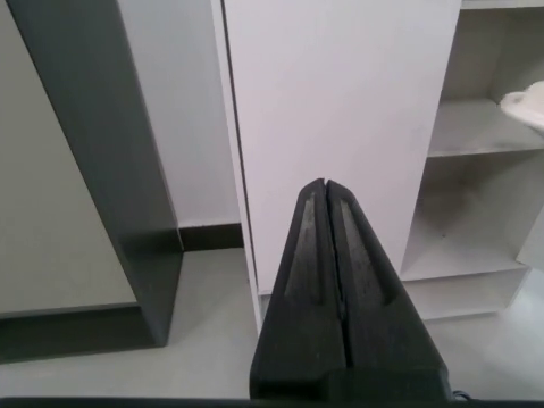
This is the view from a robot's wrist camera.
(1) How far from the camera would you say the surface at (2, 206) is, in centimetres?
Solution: Around 46.6 cm.
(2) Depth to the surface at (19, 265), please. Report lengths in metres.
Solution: Looks like 0.523 m.
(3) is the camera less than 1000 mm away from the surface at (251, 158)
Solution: yes
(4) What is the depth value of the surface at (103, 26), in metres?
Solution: Close to 0.519 m.
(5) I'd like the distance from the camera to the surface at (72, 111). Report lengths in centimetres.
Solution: 42.1 cm or so.
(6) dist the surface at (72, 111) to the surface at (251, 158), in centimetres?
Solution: Around 20.2 cm.
